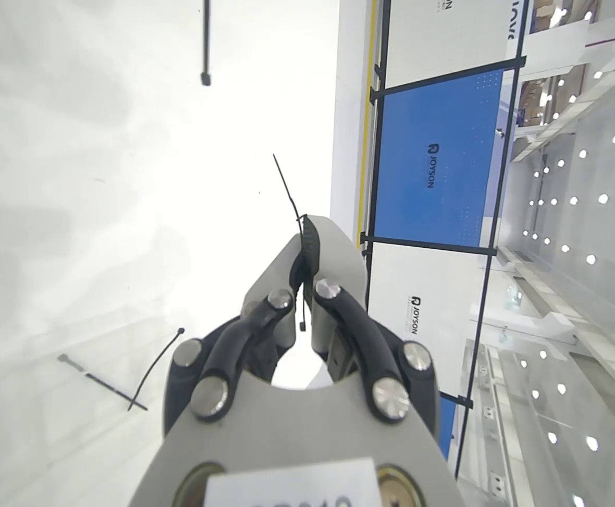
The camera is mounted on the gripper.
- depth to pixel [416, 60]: 204.8 cm
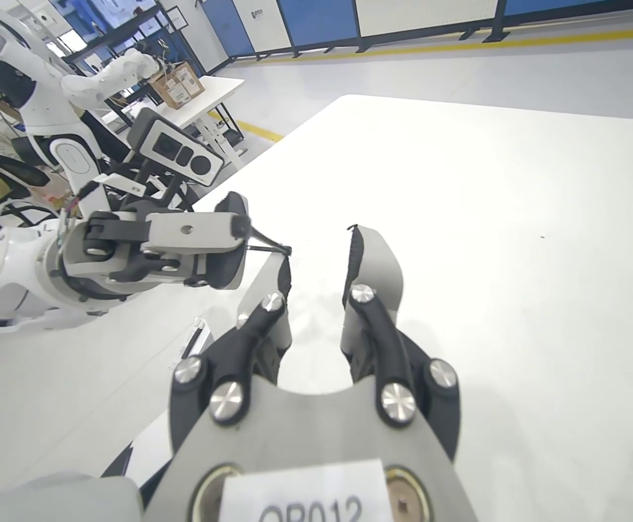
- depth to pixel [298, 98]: 255.8 cm
